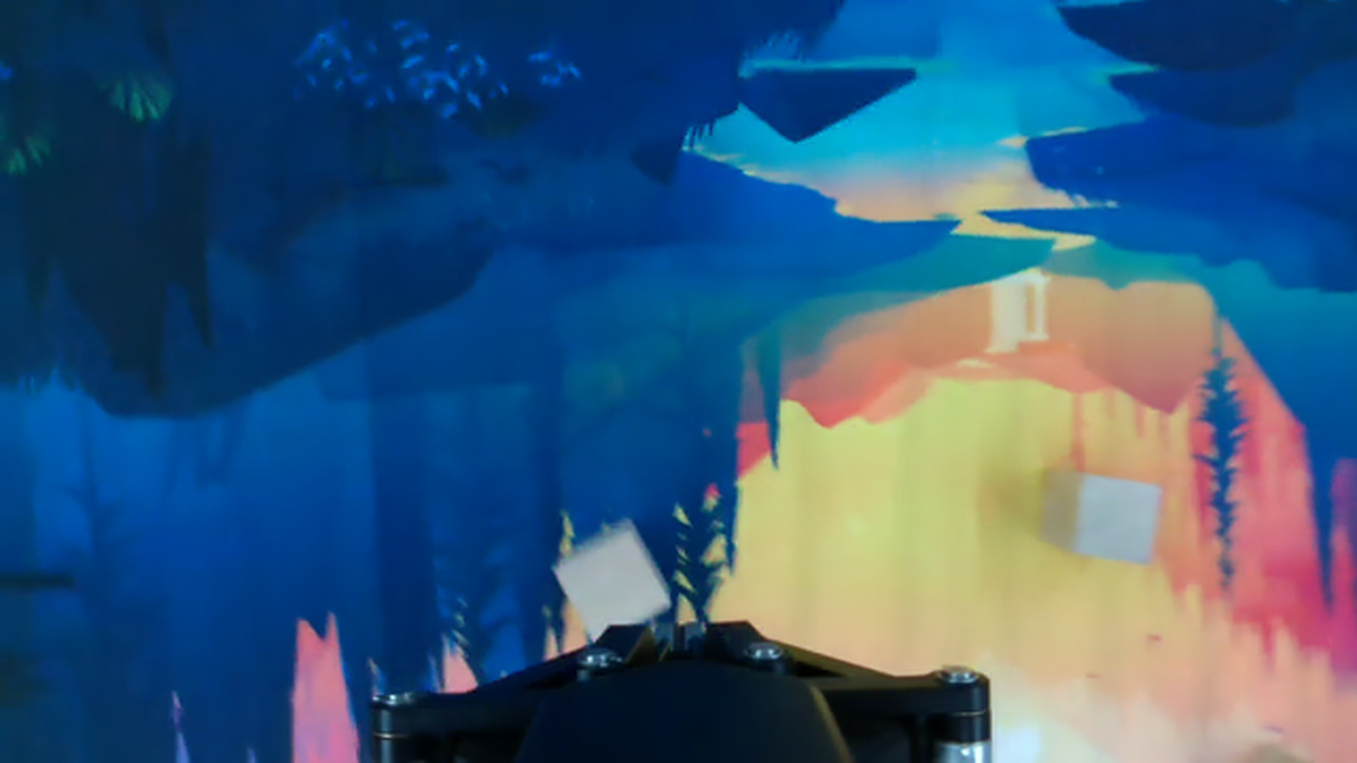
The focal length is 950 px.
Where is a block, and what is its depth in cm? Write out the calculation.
Pixel: (1099, 520)
Edge pixels: (1094, 557), (1106, 477)
Size in pixels = sqrt((1106 - 1094)^2 + (557 - 477)^2) = 81 px
Real size: about 2.9 cm
Depth = focal length * real size / size in pixels = 950 * 2.9 / 81 = 34.0 cm
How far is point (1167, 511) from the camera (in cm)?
37.8
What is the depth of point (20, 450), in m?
0.348
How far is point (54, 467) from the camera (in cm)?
34.9
